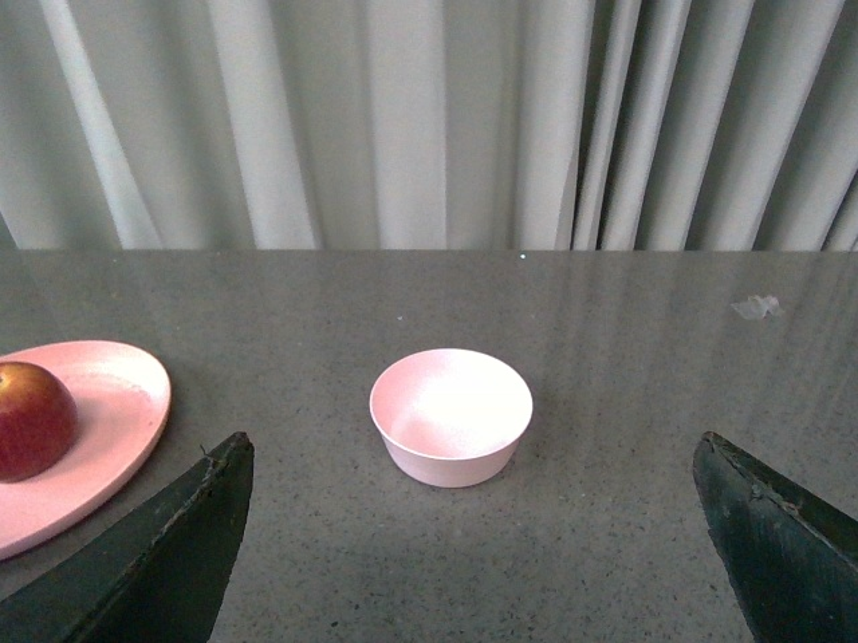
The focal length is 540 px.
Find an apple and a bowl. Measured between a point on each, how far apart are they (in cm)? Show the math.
Apple: pixel (30, 419), depth ≈ 37.1 cm
Bowl: pixel (452, 417), depth ≈ 44.8 cm
Difference across the image ≈ 30.0 cm
Depth difference = 44.8 - 37.1 = 7.7 cm
Distance = √(difference across the image² + depth difference²) = √(30.0² + 7.7²) = 31.0 cm
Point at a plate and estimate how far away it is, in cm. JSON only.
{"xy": [109, 417], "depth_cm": 43.9}
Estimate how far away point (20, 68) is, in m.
0.63
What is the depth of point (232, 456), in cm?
9.0
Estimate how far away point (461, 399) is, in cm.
46.4
